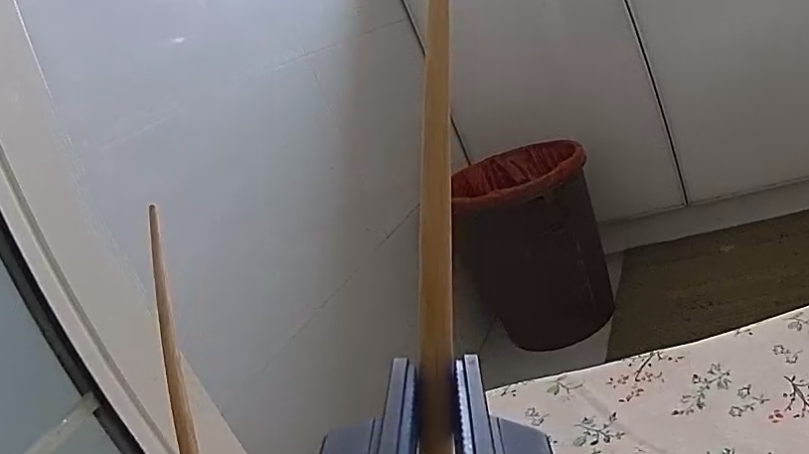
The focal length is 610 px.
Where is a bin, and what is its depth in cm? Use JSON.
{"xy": [528, 240], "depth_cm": 93.9}
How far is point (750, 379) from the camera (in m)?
0.39
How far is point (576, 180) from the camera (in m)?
0.94
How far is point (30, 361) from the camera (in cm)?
33.7
